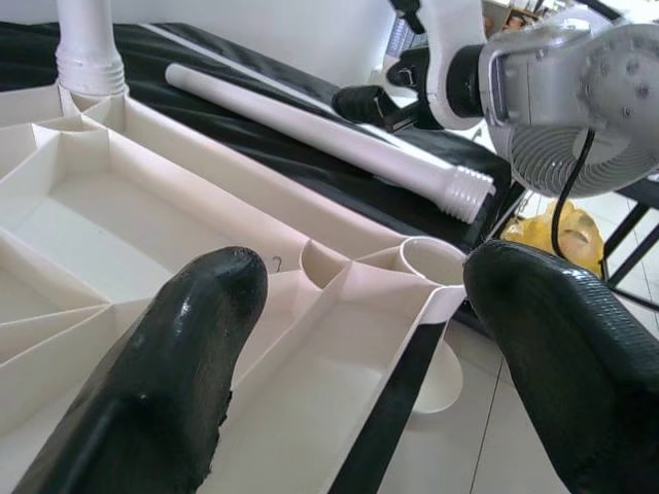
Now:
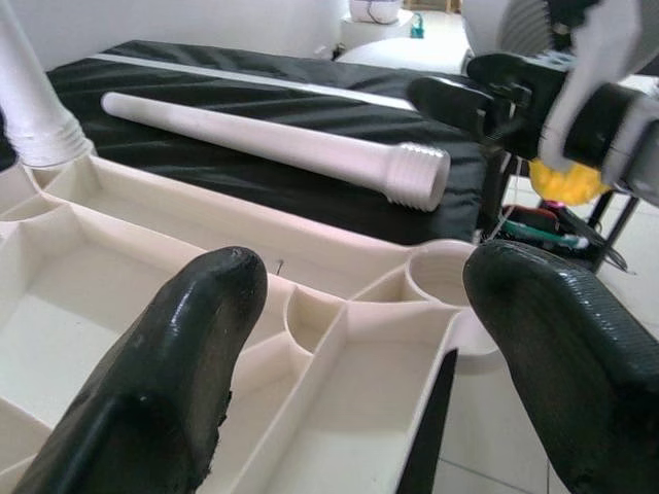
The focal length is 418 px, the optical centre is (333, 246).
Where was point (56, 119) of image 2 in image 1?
[108, 56]
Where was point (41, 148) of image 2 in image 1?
[86, 76]
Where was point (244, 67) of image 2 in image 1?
[282, 78]
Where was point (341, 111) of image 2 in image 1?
hidden
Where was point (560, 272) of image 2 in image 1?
on the gripper
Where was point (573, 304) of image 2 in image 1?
on the gripper
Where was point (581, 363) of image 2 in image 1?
on the gripper
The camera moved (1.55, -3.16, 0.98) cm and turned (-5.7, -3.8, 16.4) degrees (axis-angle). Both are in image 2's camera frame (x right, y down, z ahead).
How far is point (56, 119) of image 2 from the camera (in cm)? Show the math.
In image 1: (108, 56)
Lens distortion: small
Corrected for the turn = (108, 56) rotated by (5.7, 3.8, -16.4) degrees = (84, 82)
Shift in y = 82 - 119 = -37 px
Pixels from centre = 82 - 246 = -164 px
Depth = (focal length * move down - pixels from centre * move ahead) / shift = (418 * (-3.16) - (-164) * 0.98) / (-37) = (-1320.88 - (-160.72)) / (-37) = -1160.16 / (-37) = 31.4 cm
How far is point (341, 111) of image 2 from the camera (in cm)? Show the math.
In image 1: hidden, so can't triangulate
Depth by eye ≈ 52.8 cm
